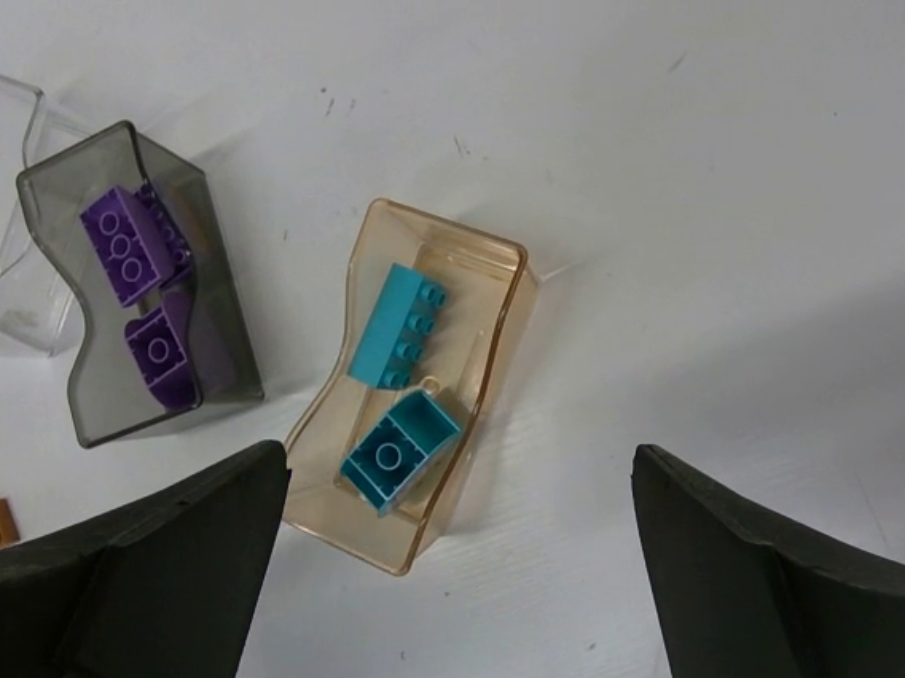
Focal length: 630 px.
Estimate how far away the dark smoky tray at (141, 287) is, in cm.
34.7
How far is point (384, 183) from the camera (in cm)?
36.0
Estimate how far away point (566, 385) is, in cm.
33.2
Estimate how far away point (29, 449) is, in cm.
41.3
